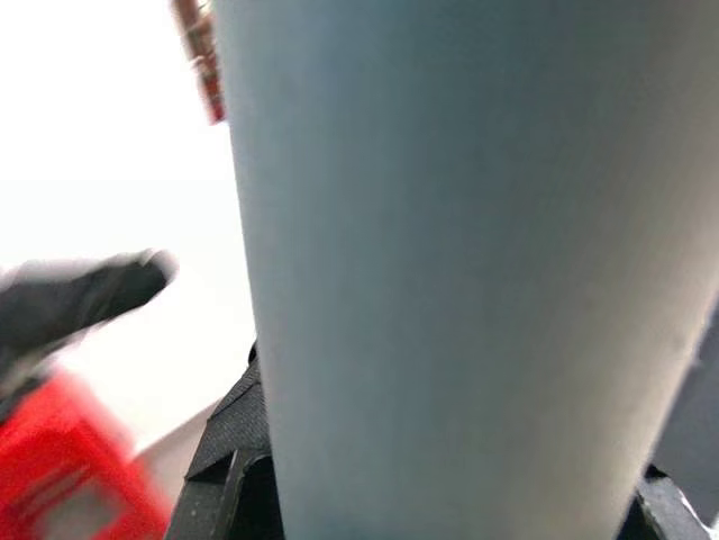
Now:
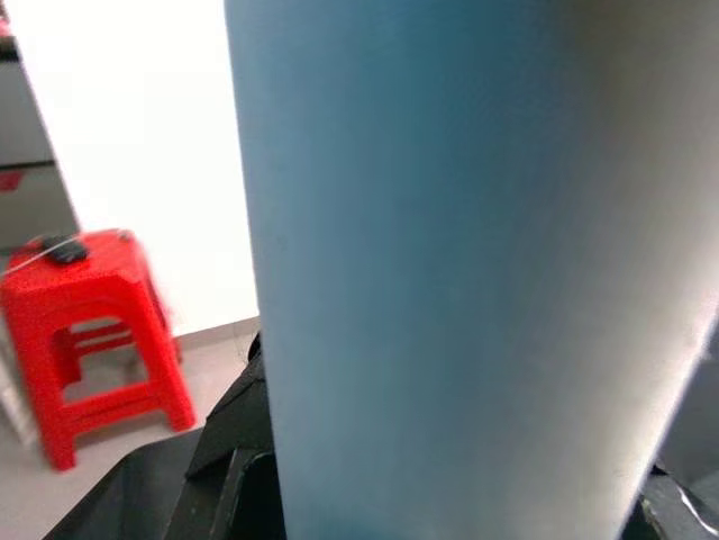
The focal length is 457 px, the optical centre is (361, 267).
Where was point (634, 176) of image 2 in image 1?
out of view
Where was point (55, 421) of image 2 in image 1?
out of view
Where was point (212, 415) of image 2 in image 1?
on the gripper
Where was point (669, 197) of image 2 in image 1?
out of view
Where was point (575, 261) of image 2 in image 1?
out of view
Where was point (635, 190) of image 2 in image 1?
out of view
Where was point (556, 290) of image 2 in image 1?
out of view
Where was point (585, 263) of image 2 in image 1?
out of view
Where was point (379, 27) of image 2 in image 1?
out of view
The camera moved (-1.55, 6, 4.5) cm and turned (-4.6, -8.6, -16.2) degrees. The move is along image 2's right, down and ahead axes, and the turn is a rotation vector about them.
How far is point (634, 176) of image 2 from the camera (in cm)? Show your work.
In image 1: out of view, so can't triangulate
Depth by eye ≈ 4.3 cm
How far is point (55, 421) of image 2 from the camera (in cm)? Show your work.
In image 1: out of view, so can't triangulate
Depth by eye ≈ 99.1 cm
